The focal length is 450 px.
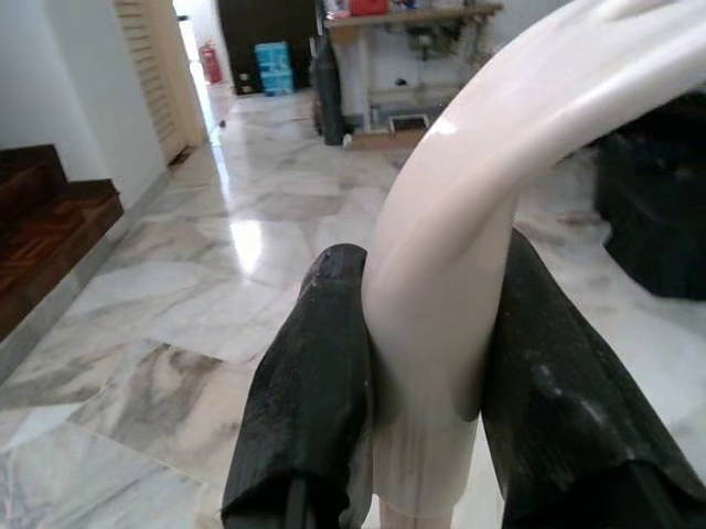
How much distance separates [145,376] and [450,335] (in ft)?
4.245

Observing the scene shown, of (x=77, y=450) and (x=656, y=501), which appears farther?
(x=77, y=450)

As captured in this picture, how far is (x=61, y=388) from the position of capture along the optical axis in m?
1.175

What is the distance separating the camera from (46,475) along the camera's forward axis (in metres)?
0.959

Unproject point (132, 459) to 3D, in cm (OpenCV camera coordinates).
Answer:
(-48.1, 44.1, 97.1)

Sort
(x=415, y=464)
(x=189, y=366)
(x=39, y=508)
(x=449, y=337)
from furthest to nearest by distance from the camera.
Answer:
(x=189, y=366), (x=39, y=508), (x=415, y=464), (x=449, y=337)

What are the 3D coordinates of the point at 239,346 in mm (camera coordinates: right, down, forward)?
(-318, 250, 1252)

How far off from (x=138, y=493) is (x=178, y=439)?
0.422ft

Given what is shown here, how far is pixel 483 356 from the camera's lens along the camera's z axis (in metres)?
0.066

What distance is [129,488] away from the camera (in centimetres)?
91.2

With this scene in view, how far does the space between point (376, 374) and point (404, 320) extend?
0.013 metres

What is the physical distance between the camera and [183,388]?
1132mm

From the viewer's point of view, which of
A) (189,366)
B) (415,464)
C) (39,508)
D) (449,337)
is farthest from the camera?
(189,366)

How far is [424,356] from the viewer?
0.214 feet

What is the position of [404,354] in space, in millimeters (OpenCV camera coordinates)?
(8, 14, 66)

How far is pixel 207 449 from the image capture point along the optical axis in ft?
3.192

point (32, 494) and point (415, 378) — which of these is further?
point (32, 494)

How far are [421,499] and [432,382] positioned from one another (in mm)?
45

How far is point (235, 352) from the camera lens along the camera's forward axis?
1.236m

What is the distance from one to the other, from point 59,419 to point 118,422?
16.3cm

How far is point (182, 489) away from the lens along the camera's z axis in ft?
2.946
